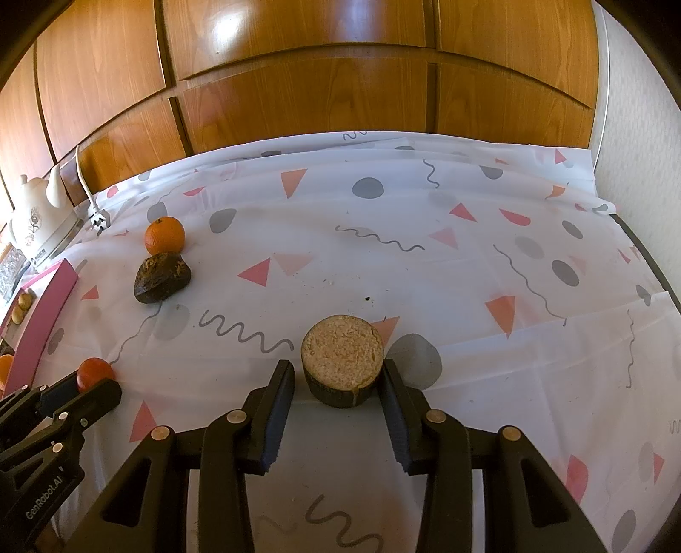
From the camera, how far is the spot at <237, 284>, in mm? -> Approximately 168 millimeters.
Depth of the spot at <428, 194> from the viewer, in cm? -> It's about 22 centimeters away.
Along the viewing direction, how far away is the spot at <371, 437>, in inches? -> 4 inches or so.
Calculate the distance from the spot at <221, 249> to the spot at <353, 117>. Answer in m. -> About 0.27 meters apart.
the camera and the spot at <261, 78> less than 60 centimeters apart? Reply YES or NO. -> YES.
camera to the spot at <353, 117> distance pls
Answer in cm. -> It's about 31 centimeters away.
